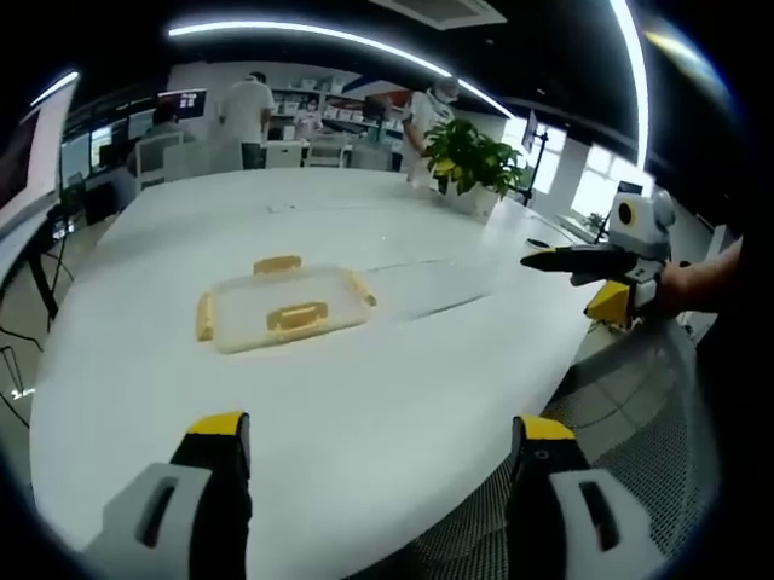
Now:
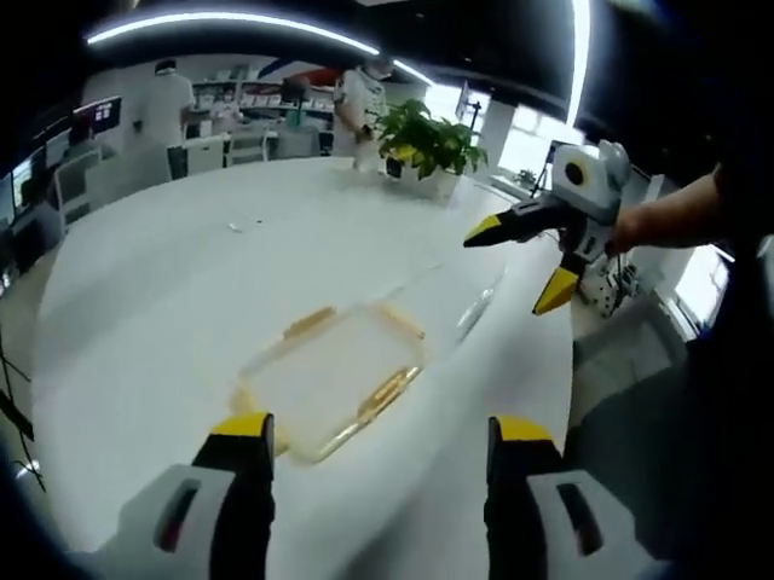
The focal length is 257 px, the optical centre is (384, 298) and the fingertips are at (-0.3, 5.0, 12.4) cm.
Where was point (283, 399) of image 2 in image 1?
[231, 312]
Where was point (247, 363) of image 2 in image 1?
[223, 285]
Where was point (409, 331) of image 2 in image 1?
[360, 294]
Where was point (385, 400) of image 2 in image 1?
[300, 326]
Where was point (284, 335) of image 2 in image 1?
[254, 269]
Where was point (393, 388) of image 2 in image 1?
[307, 318]
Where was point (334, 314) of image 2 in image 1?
[301, 264]
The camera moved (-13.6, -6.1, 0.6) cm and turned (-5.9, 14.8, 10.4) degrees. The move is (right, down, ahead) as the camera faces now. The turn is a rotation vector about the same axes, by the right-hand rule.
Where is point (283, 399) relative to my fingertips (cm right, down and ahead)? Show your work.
In image 1: (231, 312)
Lens distortion: too large to triangulate
Estimated depth ≈ 19.6 cm
Right of the camera ≈ -8.7 cm
Down from the camera ≈ 8.7 cm
Offset = (right, down, depth) − fingertips = (-8.7, 8.7, 19.6) − (-0.3, 5.0, 12.4) = (-8.4, 3.7, 7.2) cm
If I closed now, would that point be between the fingertips? no
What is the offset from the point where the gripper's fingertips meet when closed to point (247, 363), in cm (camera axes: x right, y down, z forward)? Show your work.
In image 1: (223, 285)
Lens distortion: too large to triangulate
Estimated depth ≈ 21.2 cm
Right of the camera ≈ -12.9 cm
Down from the camera ≈ 6.1 cm
Offset = (right, down, depth) − fingertips = (-12.9, 6.1, 21.2) − (-0.3, 5.0, 12.4) = (-12.6, 1.1, 8.8) cm
If I closed now, would that point be between the fingertips? no
